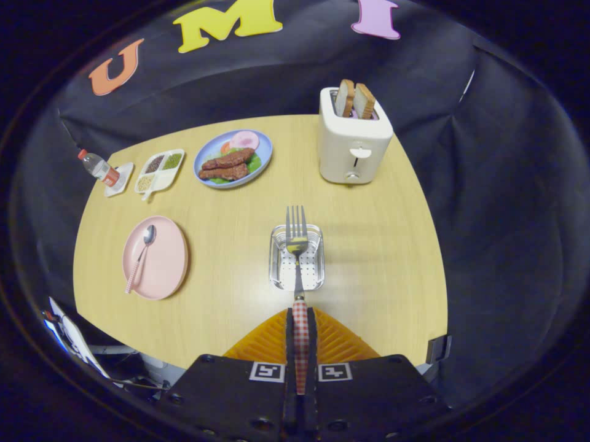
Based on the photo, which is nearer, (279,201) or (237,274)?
(237,274)

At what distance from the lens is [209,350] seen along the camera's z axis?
0.29 metres

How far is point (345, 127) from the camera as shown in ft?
0.94

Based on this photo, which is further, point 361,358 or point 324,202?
point 324,202

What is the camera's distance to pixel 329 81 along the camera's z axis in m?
0.49

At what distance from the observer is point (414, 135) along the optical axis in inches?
25.18

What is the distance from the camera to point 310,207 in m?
0.42

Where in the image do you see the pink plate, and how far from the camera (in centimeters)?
[164, 270], 35.8 centimeters

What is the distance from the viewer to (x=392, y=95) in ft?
1.62

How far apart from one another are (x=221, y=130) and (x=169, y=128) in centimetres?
32.3

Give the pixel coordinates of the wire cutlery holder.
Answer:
(312, 270)

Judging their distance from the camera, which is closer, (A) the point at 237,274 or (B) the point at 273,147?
(A) the point at 237,274

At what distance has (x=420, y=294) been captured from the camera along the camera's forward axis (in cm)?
31.4

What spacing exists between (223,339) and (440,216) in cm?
84.5

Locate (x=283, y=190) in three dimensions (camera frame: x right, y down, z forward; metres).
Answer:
(-0.027, -0.078, 0.438)

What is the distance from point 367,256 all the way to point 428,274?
14.7cm

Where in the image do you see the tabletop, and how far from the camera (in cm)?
(385, 257), 35.7 cm

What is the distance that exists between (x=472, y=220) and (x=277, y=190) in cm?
64.2

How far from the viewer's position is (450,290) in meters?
0.40

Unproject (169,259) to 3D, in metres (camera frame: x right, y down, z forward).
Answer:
(-0.281, 0.095, 0.369)
